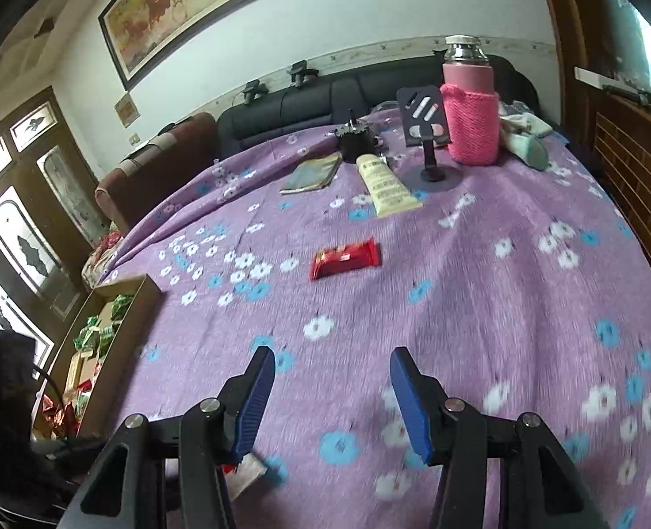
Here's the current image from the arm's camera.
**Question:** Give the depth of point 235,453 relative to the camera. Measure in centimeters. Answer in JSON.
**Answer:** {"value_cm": 5.9}

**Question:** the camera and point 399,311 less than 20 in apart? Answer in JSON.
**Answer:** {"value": true}

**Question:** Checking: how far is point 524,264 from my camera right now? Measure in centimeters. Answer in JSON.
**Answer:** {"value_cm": 18.3}

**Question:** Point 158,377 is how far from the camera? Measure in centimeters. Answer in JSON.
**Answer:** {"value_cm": 22.7}

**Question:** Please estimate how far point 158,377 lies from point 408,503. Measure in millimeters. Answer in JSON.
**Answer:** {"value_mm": 254}

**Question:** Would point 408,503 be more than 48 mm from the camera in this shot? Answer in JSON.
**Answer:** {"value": true}

